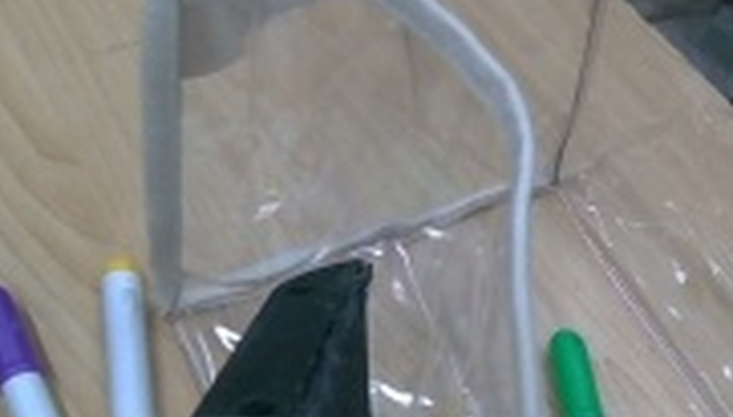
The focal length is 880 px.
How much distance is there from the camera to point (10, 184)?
415 millimetres

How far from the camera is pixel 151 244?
0.296 m

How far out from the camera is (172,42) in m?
0.243

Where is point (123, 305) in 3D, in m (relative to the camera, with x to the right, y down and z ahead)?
(-0.094, 0.039, 0.360)

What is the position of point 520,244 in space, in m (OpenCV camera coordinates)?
(0.028, 0.007, 0.159)

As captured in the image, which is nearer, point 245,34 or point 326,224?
point 245,34

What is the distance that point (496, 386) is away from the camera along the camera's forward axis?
1.192 feet

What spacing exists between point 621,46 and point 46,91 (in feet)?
1.039

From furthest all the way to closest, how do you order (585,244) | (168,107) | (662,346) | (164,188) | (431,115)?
(431,115) → (585,244) → (662,346) → (164,188) → (168,107)

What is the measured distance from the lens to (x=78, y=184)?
418 mm

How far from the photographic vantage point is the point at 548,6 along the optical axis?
0.538 metres

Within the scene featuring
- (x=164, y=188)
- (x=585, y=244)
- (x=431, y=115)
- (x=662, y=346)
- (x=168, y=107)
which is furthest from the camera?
(x=431, y=115)

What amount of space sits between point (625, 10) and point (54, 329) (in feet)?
1.245

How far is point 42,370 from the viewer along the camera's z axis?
354 mm

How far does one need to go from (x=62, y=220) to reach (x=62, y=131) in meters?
0.054

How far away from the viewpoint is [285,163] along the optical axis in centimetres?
43.3

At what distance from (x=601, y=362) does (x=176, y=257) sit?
0.615 feet

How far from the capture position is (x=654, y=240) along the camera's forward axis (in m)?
0.424

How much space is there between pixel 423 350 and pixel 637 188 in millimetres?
156

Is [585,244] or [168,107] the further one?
[585,244]

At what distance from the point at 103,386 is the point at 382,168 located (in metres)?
0.164

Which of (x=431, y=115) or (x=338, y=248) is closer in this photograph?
(x=338, y=248)

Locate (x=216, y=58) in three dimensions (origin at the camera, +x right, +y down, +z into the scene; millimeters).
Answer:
(-40, -41, 256)
